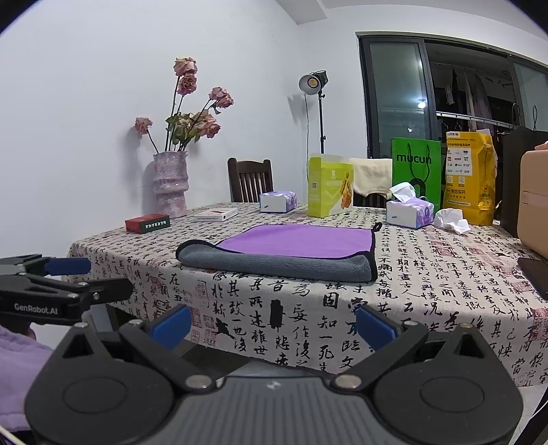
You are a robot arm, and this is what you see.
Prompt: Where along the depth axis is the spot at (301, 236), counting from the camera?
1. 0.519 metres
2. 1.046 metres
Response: 1

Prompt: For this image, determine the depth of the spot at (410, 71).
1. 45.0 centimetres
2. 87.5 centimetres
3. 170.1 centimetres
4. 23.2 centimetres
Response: 3

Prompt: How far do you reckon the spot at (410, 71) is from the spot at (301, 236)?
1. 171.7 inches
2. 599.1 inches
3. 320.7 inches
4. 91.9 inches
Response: 4

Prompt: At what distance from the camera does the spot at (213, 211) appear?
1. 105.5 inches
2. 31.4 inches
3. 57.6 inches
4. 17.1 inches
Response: 2

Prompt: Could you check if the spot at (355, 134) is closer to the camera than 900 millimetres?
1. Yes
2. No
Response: 2

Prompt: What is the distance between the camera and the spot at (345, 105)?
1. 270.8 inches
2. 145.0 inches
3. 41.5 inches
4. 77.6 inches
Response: 4

